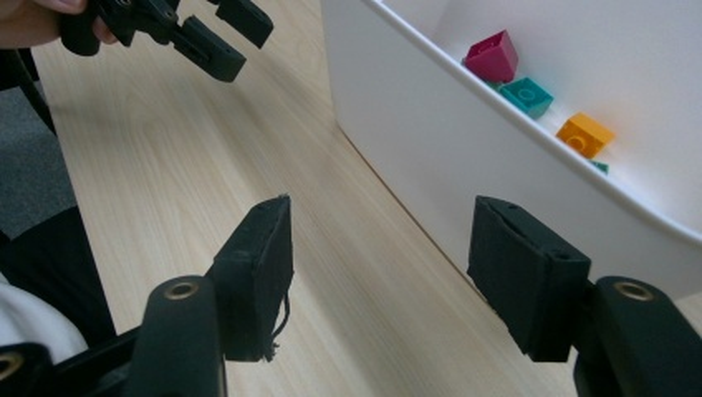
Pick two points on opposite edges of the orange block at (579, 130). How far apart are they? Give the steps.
Physical size ~ 3.2 cm
Opposite edges: (565, 121), (603, 147)
Size in pixels = sqrt((603 - 565)**2 + (147 - 121)**2) = 46 px
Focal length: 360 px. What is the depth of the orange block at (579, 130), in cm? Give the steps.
Depth = focal length * physical size / size in pixels = 360 * 3.2 / 46 = 25.0 cm
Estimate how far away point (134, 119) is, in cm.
33.0
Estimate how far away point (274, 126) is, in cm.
32.2
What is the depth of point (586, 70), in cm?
27.4
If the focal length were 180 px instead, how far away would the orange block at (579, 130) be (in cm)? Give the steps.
Depth = focal length * physical size / size in pixels = 180 * 3.2 / 46 = 12.5 cm
